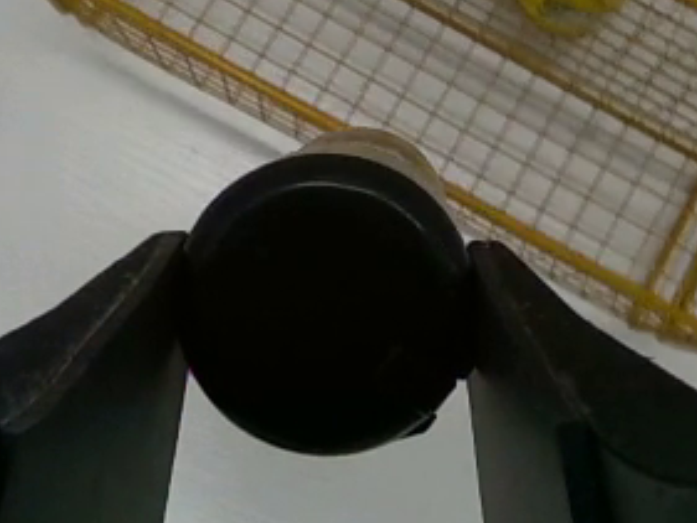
In camera coordinates, the short dark black-lidded jar located at (x=328, y=311) has a depth of 13.5 cm.
The spot at (x=23, y=65) sits 38.7 cm from the camera.
The nearer to the camera, of the spot at (x=336, y=521) and the spot at (x=670, y=417), is the spot at (x=670, y=417).
Measured from the camera, the spot at (x=53, y=484) is 8.5 cm away.
Seen from the camera, the spot at (x=321, y=496) lies at a depth of 38.8 cm.
From the lens, the spot at (x=420, y=21) is about 39.0 cm away.
